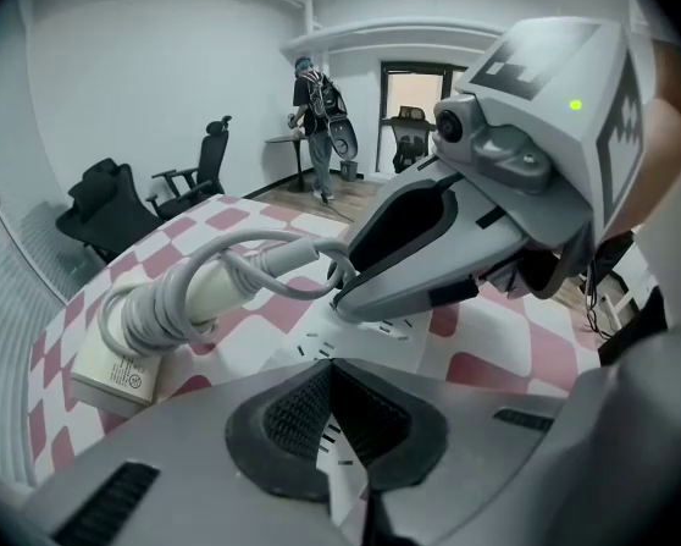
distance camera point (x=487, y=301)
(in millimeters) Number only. 185
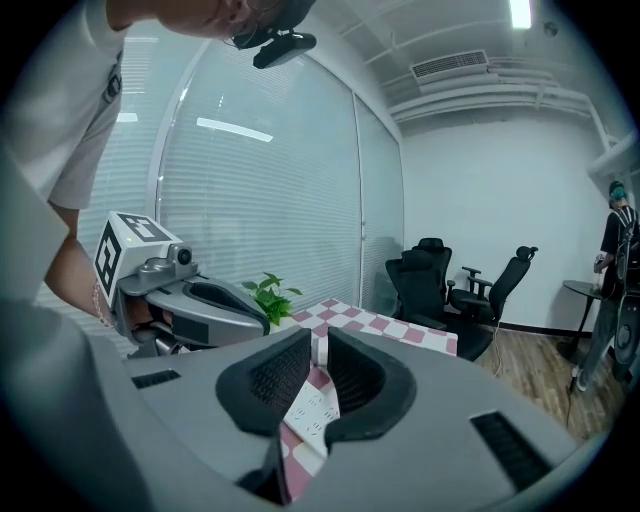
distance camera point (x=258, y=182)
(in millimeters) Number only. 536
